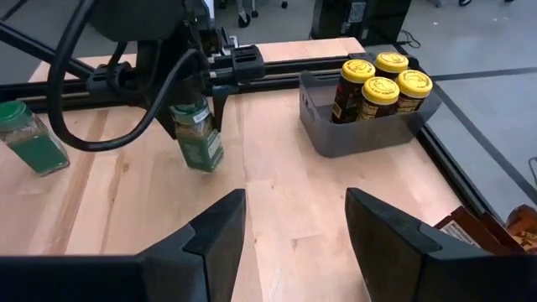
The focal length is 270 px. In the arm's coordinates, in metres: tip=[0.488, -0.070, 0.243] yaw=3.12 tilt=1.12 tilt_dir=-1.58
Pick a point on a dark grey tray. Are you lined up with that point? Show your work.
Dark grey tray: at (341, 139)
Going straight down, the gripper lands: below the picture
Error right in the picture: about 0.090 m
Error up in the picture: about 0.228 m
Picture right, in the arm's axes = (cos(yaw), sin(yaw)) = (cos(3.12), sin(3.12)) = (-1.000, 0.022)
Picture up, in the arm's axes = (-sin(yaw), cos(yaw)) = (-0.022, -1.000)
Move = error right * picture right + error up * picture up = 0.090 * (-1.000, 0.022) + 0.228 * (-0.022, -1.000) = (-0.095, -0.226) m
New position = tip + move = (0.488, -0.070) + (-0.095, -0.226) = (0.393, -0.296) m
Distance to move = sqrt((-0.095)^2 + (-0.226)^2) = 0.245 m
Lined up (within 0.02 m)? 0.245 >= 0.02, so no
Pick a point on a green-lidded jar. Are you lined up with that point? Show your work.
Green-lidded jar: at (27, 137)
Going straight down, the gripper lands: below the picture
Error right in the picture: about -0.337 m
Error up in the picture: about 0.198 m
Picture right, in the arm's axes = (cos(yaw), sin(yaw)) = (cos(3.12), sin(3.12)) = (-1.000, 0.022)
Picture up, in the arm's axes = (-sin(yaw), cos(yaw)) = (-0.022, -1.000)
Move = error right * picture right + error up * picture up = -0.337 * (-1.000, 0.022) + 0.198 * (-0.022, -1.000) = (0.333, -0.205) m
New position = tip + move = (0.488, -0.070) + (0.333, -0.205) = (0.821, -0.275) m
Distance to move = sqrt(0.333^2 + (-0.205)^2) = 0.391 m
Lined up (within 0.02 m)? 0.391 >= 0.02, so no
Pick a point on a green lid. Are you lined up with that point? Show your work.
Green lid: at (15, 114)
Going straight down, the gripper lands: below the picture
Error right in the picture: about -0.336 m
Error up in the picture: about 0.207 m
Picture right, in the arm's axes = (cos(yaw), sin(yaw)) = (cos(3.12), sin(3.12)) = (-1.000, 0.022)
Picture up, in the arm's axes = (-sin(yaw), cos(yaw)) = (-0.022, -1.000)
Move = error right * picture right + error up * picture up = -0.336 * (-1.000, 0.022) + 0.207 * (-0.022, -1.000) = (0.331, -0.214) m
New position = tip + move = (0.488, -0.070) + (0.331, -0.214) = (0.819, -0.284) m
Distance to move = sqrt(0.331^2 + (-0.214)^2) = 0.394 m
Lined up (within 0.02 m)? 0.394 >= 0.02, so no
